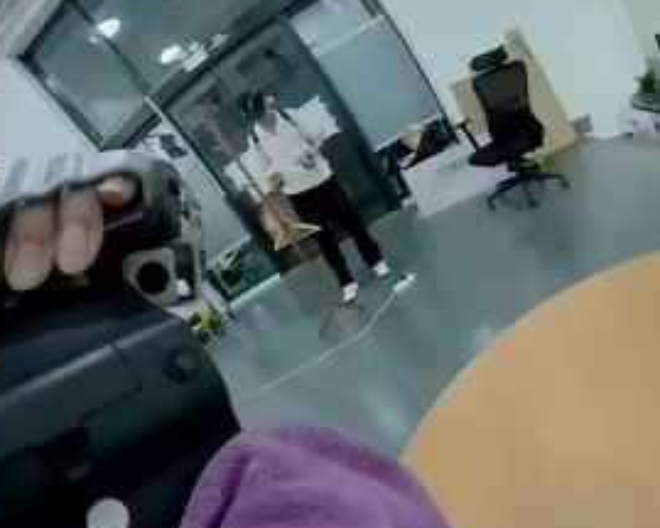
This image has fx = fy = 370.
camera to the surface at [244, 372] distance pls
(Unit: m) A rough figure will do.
Estimated at 2.8m.
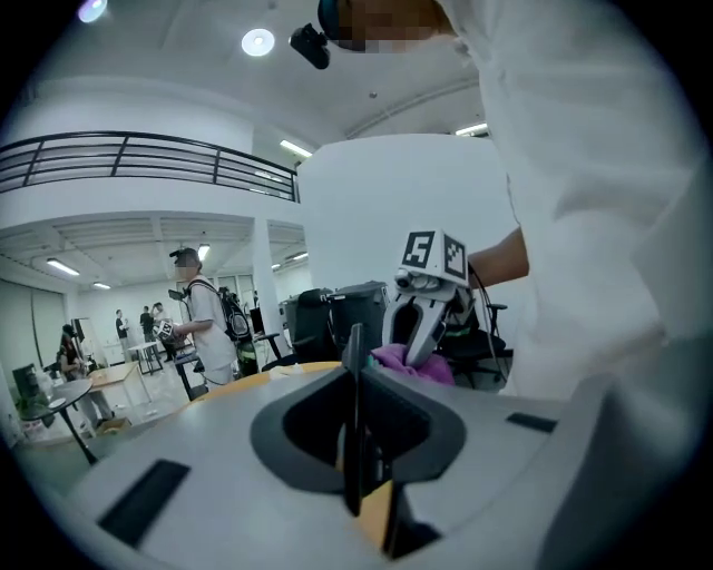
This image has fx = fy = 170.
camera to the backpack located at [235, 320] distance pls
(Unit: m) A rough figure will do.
Estimated at 1.1m.
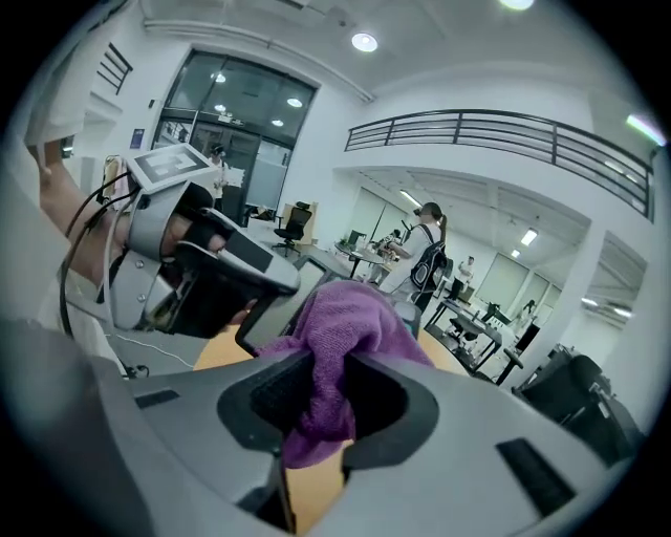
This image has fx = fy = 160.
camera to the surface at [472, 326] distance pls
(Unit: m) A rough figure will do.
Estimated at 1.6m.
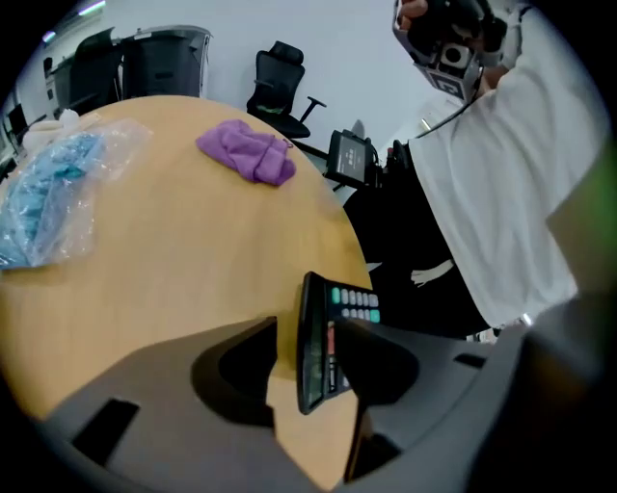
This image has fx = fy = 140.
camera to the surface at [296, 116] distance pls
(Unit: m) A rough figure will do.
Estimated at 1.3m.
